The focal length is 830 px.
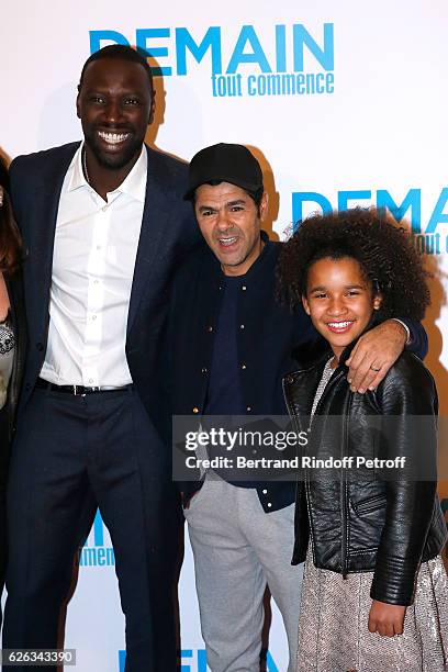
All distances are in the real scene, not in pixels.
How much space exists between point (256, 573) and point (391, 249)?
963 millimetres

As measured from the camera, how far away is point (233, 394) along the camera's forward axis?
2.18 metres

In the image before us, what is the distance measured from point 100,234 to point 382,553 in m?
1.14

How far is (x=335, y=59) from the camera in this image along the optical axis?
2727 mm

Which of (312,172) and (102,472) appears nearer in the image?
(102,472)

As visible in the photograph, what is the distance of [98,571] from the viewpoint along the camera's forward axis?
2.95m

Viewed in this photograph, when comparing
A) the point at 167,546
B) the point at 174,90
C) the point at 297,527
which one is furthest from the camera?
the point at 174,90

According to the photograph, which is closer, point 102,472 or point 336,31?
point 102,472

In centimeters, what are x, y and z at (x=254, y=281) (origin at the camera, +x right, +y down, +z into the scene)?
(8, -14, 220)

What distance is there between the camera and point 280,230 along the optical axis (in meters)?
2.82

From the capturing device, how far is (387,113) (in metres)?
2.74

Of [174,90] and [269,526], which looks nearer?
[269,526]

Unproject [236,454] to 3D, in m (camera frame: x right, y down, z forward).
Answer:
(0.03, 0.31, 2.19)

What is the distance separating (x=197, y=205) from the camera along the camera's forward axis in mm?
2184

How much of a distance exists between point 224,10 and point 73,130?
0.64 m

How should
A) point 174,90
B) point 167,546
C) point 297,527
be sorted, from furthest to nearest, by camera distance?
point 174,90 > point 167,546 > point 297,527

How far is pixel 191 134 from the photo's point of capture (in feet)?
9.18

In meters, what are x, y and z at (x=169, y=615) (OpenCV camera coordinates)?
(-0.16, 0.80, 2.38)

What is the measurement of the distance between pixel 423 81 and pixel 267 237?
0.89 metres

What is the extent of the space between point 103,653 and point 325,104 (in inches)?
82.1

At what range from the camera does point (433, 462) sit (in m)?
1.80

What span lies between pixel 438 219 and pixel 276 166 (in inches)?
22.6

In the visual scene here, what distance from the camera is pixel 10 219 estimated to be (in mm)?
2307
